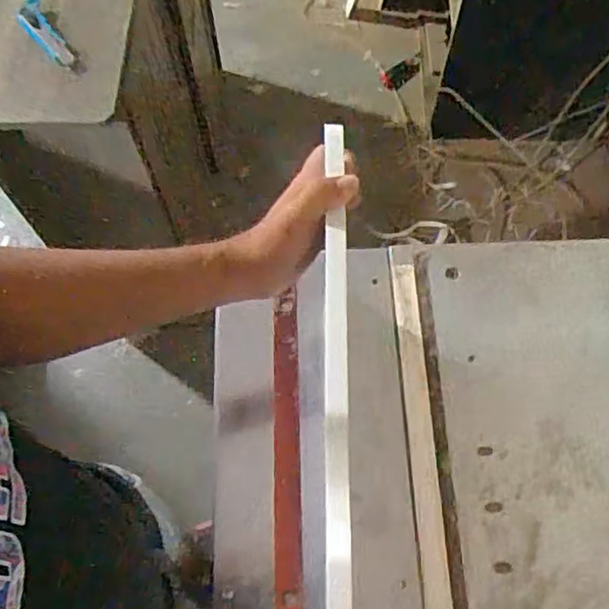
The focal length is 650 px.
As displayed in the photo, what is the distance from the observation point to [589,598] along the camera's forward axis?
648 mm

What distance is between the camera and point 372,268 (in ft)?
2.66

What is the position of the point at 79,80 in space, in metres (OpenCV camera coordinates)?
(-0.344, -0.343, 0.992)

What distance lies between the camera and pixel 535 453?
0.71 metres

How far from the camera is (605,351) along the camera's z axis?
764 mm

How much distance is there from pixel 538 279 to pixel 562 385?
131 mm

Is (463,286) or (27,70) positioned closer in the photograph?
(463,286)

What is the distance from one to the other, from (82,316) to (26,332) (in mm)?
51

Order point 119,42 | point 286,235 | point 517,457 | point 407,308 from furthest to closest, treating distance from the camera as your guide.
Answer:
1. point 119,42
2. point 407,308
3. point 517,457
4. point 286,235

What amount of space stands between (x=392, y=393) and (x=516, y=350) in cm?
16.1

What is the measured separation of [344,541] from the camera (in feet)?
1.36

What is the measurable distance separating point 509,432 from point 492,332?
0.12 meters

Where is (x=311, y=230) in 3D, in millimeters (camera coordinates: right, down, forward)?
(6, -59, 521)

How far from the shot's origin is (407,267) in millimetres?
803

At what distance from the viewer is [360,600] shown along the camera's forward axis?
0.68 m

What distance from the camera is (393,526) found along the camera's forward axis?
0.69 m

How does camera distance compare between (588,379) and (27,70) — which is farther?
(27,70)

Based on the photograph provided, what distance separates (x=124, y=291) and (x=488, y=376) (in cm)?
43.2

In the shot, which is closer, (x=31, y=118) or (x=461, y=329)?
(x=461, y=329)

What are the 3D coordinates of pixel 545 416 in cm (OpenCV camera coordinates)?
(27.3, 12.7, 73.3)

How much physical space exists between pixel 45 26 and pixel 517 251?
0.78m

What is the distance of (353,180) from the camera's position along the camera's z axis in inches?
19.55

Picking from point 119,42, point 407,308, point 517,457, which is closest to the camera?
point 517,457
